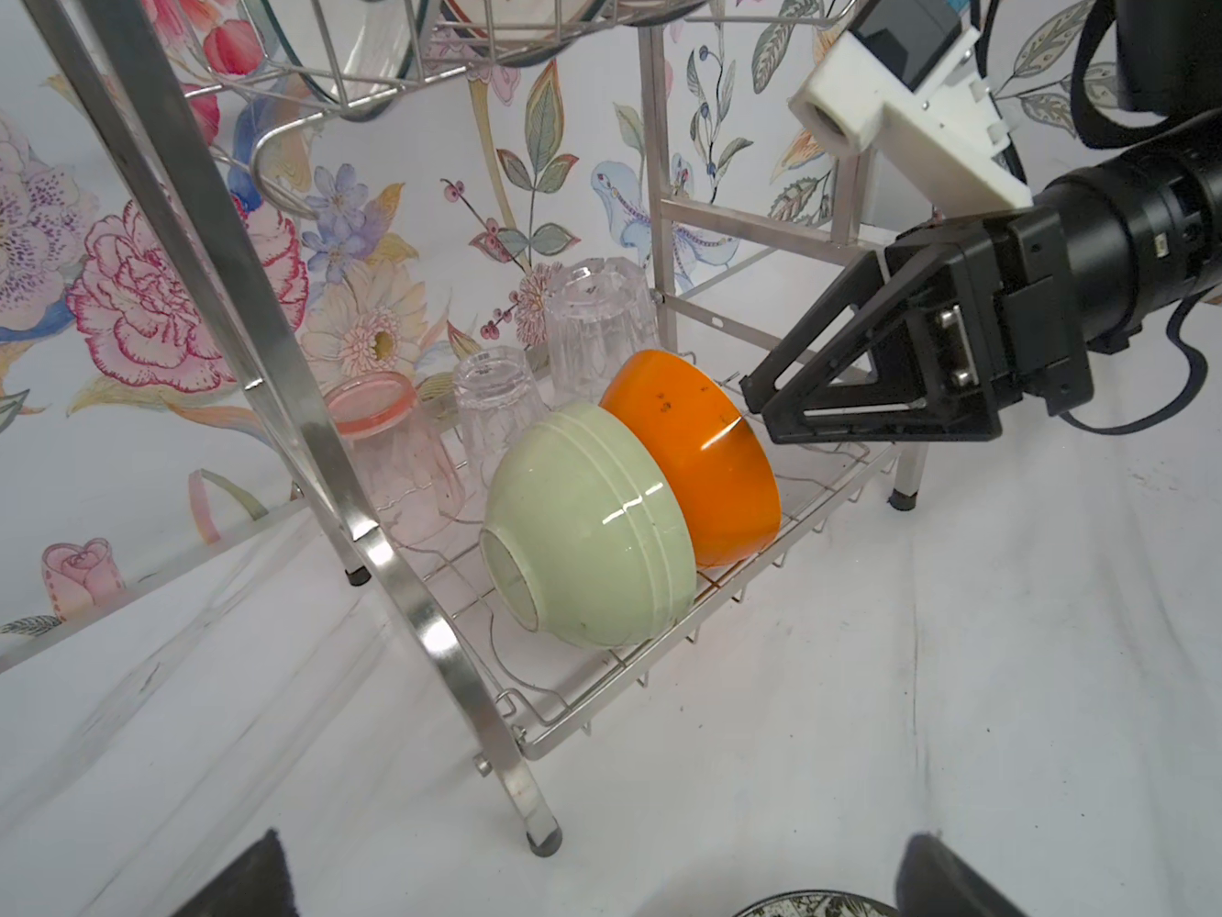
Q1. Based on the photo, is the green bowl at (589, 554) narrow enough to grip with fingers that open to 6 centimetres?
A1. No.

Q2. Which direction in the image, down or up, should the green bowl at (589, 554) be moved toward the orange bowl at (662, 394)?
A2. Up.

